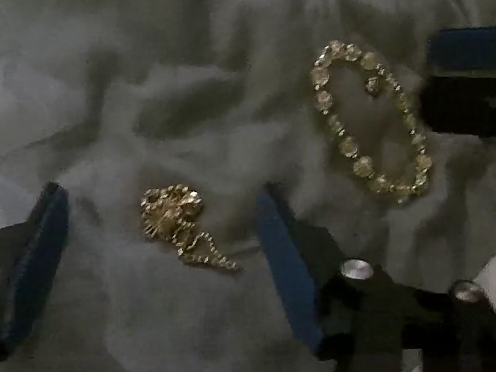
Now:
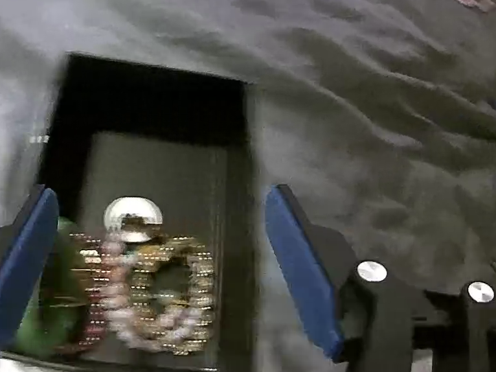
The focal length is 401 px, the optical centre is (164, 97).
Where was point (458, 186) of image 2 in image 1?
[343, 0]
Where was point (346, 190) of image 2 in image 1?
[66, 78]
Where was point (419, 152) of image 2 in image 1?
out of view
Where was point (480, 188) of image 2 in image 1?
out of view
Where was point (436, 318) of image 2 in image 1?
on the gripper
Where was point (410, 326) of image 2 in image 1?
on the gripper
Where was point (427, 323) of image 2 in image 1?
on the gripper
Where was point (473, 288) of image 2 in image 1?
on the gripper
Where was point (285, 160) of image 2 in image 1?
out of view
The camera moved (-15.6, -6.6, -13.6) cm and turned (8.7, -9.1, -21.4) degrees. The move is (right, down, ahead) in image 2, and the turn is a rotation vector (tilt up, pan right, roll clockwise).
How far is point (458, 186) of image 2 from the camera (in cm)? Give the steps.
Same point in image 1: (343, 0)
Lens distortion: too large to triangulate
Depth ≈ 30.1 cm
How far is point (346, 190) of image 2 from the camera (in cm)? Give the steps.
Same point in image 1: (66, 78)
Lens distortion: too large to triangulate
Depth ≈ 28.6 cm
